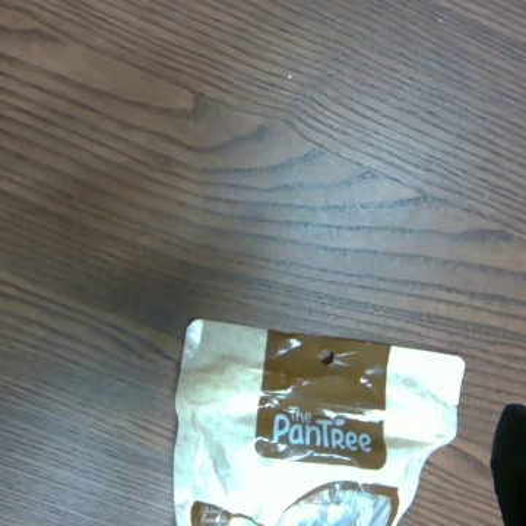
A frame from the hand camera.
What's the left-right separation from the fingertips to the bag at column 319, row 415 in metres? Answer in JSON. Count left as positive. -> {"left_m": -0.049}
How far into the scene is the bag, counting from the camera in metres? Answer in JSON. -> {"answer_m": 0.269}
